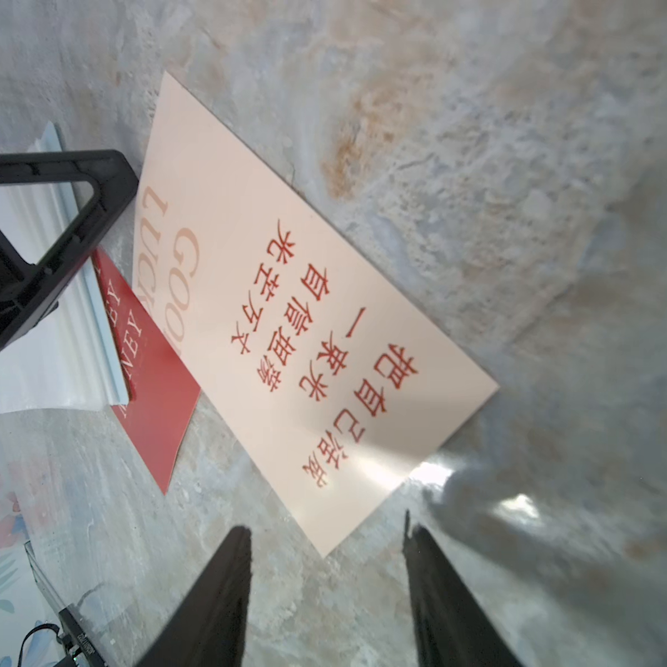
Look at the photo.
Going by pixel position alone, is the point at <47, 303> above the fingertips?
yep

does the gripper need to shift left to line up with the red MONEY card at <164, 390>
yep

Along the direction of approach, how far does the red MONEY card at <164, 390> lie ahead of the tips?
92 millimetres

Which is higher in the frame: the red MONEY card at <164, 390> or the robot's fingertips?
the red MONEY card at <164, 390>

